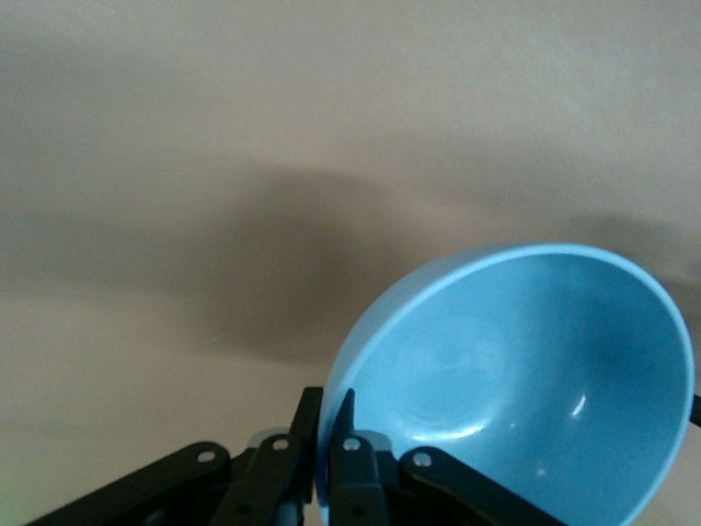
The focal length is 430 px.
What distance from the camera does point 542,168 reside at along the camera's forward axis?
26.1 cm

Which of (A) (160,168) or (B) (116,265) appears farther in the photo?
(B) (116,265)

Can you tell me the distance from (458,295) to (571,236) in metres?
0.153

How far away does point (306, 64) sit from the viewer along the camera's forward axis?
226mm

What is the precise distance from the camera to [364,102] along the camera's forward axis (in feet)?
0.776

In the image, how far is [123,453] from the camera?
1.083ft

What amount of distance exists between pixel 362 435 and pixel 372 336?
1.15 inches

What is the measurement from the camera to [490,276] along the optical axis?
0.553 ft

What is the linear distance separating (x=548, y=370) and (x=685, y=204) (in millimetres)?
182

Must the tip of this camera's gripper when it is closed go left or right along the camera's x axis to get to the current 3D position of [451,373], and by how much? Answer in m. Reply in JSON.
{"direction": "right", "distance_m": 0.054}

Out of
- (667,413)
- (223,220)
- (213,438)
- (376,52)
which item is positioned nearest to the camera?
(667,413)

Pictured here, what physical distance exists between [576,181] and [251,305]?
224mm

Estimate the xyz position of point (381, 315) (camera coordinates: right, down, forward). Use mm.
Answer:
(9, 15, 132)

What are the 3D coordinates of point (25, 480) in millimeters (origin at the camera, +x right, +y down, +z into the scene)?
(-260, 168, 334)

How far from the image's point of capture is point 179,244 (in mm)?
263

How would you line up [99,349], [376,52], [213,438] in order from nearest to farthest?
1. [376,52]
2. [99,349]
3. [213,438]

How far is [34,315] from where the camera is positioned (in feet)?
0.900

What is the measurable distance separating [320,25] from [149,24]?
0.086 metres

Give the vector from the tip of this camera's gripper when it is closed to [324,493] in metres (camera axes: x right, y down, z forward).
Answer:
(0.002, 0.006, -0.037)

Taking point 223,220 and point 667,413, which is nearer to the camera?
point 667,413

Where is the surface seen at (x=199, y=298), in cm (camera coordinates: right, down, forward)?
(-10.2, 2.0, 27.9)

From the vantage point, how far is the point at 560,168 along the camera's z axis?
0.858 ft

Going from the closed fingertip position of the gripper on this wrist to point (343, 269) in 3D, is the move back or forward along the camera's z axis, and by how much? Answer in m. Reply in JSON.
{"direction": "forward", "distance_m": 0.114}

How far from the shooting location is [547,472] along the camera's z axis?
0.600 ft

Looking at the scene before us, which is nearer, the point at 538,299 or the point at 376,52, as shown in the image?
the point at 538,299

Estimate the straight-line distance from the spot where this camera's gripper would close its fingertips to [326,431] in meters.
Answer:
0.039

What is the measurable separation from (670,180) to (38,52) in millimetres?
372
